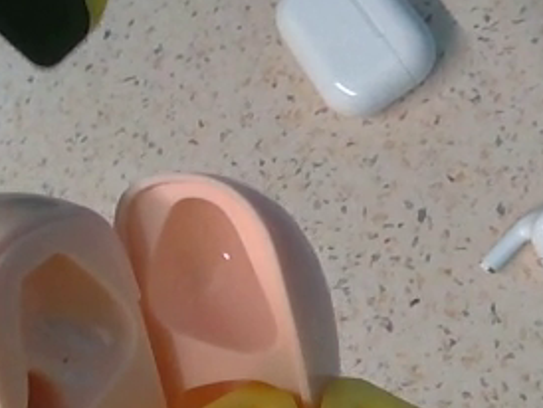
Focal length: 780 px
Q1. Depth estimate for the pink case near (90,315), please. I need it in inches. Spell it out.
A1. Three inches.

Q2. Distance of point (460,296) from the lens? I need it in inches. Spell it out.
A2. Ten inches.

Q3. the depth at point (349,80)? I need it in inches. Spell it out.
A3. Ten inches.

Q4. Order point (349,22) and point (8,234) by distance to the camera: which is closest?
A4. Point (8,234).

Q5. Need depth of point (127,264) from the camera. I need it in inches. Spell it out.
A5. Four inches.

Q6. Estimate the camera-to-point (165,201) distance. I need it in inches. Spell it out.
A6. Three inches.

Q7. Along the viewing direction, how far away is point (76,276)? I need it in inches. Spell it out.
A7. Three inches.

